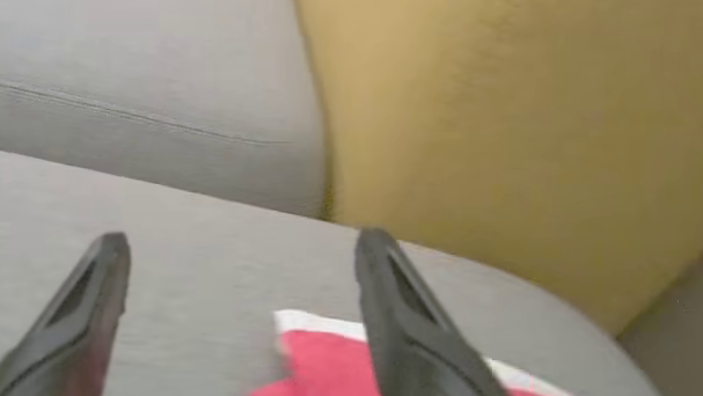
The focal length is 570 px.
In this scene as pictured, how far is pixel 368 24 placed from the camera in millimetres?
567

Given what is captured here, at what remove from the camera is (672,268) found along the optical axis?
0.559m

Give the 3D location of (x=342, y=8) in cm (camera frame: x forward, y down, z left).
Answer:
(65.7, -21.4, 1.2)

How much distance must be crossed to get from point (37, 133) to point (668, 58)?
0.445m

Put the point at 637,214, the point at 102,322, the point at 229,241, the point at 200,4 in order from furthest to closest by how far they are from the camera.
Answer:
the point at 200,4
the point at 637,214
the point at 229,241
the point at 102,322

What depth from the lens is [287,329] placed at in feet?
0.746

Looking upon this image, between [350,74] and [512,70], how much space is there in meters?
0.192

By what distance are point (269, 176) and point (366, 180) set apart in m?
0.085

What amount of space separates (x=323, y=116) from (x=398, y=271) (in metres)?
0.518

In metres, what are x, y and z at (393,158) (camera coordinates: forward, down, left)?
(0.487, -0.033, -0.032)

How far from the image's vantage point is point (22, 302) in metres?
0.206

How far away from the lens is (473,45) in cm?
42.4

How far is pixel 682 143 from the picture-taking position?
0.463 meters

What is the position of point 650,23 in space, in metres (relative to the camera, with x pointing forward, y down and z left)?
(0.402, -0.110, -0.185)

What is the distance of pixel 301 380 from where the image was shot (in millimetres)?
195

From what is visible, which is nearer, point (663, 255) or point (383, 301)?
point (383, 301)

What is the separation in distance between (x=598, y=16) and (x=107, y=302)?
38.7cm

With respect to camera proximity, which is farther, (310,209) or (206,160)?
(310,209)

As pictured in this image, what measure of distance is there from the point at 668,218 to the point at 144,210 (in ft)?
1.379

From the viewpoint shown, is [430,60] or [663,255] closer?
[430,60]

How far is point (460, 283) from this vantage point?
36.9 centimetres

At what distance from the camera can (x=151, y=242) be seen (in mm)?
271

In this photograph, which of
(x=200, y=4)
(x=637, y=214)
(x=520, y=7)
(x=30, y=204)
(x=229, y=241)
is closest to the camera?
(x=30, y=204)
